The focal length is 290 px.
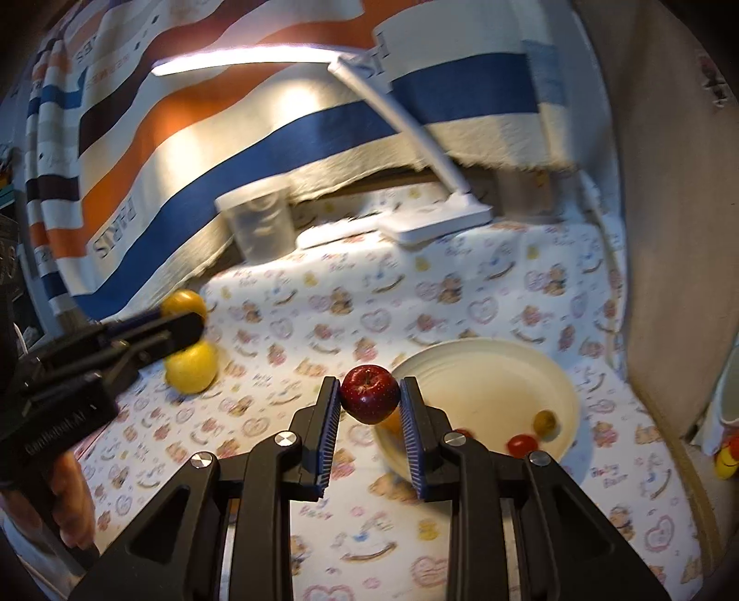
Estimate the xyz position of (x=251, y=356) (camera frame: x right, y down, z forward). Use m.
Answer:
(-0.182, 0.067, 0.405)

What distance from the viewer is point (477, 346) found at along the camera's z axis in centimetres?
31.2

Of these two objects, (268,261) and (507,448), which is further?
(268,261)

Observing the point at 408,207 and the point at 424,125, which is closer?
the point at 424,125

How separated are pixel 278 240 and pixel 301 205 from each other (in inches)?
4.01

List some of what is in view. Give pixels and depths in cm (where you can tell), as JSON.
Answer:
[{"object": "small red apple", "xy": [370, 400], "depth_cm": 11.0}, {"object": "white desk lamp", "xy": [439, 222], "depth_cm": 28.5}, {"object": "cream plate", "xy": [490, 370], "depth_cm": 28.6}, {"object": "clear plastic tub", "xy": [258, 227]}, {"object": "citrus", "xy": [182, 303], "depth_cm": 13.0}]

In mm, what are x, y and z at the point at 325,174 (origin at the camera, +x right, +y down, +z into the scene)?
(-57, -177, 331)

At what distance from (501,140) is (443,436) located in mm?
260

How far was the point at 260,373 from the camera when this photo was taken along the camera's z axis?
386mm

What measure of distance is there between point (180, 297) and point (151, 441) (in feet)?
0.997

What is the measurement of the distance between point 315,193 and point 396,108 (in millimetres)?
157

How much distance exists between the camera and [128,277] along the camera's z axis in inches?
13.23

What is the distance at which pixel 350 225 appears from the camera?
36.1cm

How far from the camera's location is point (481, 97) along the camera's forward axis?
19.3cm

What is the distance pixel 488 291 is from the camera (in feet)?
1.026

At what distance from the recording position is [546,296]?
28.6 cm

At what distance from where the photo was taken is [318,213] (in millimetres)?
419

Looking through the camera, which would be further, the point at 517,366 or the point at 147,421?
the point at 147,421
